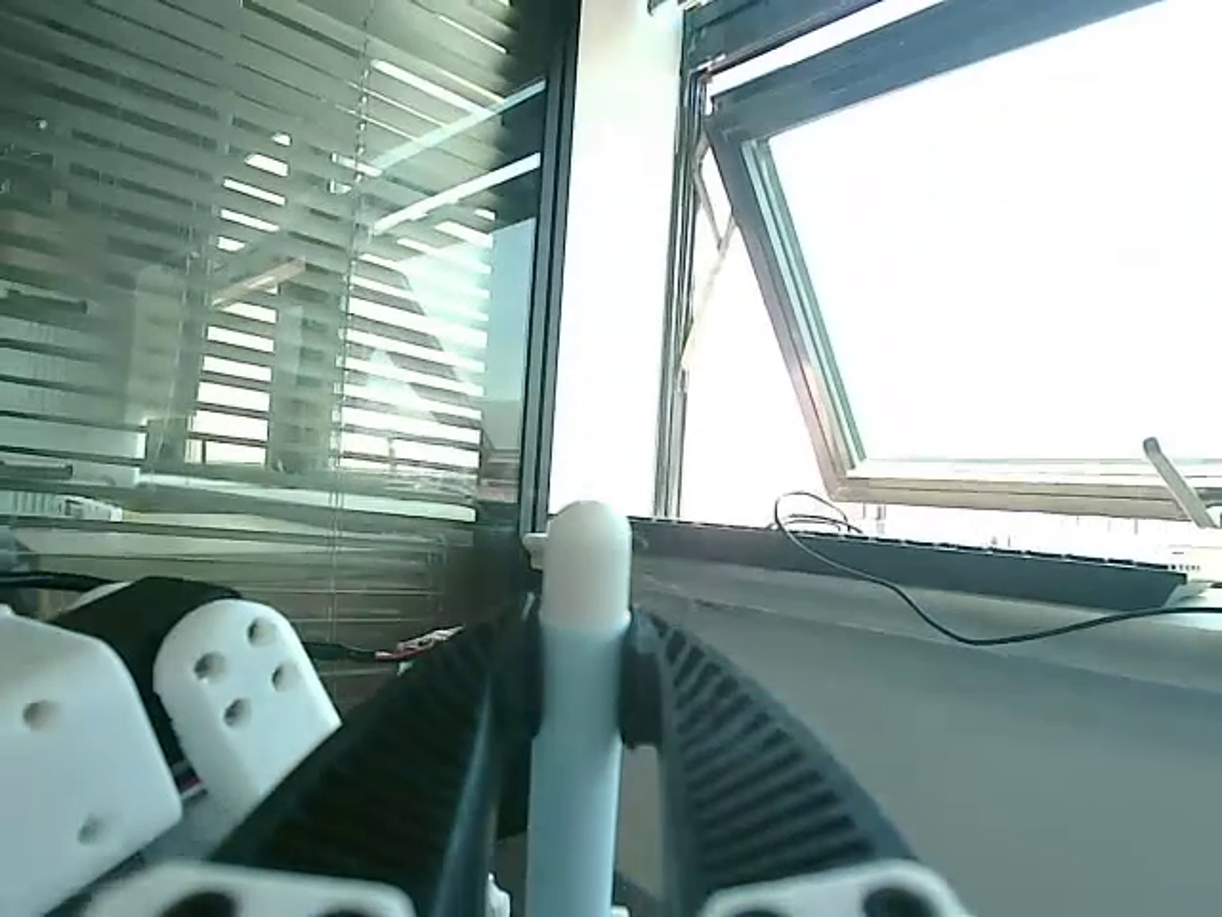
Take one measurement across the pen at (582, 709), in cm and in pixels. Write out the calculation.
True size ≈ 1.1 cm
Endpoints: (541, 707), (617, 711)
Size in pixels = √((617 − 541)² + (711 − 707)²) = 76 px
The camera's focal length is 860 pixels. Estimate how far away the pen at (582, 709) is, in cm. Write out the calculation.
Distance from the camera = focal length × true size ÷ size in pixels = 860 × 1.1 ÷ 76 = 12.4 cm
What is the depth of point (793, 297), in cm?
104.5
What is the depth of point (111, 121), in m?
0.643
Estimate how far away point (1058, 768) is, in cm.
46.0
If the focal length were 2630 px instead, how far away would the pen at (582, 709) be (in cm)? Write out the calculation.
Distance from the camera = focal length × true size ÷ size in pixels = 2630 × 1.1 ÷ 76 = 38.1 cm
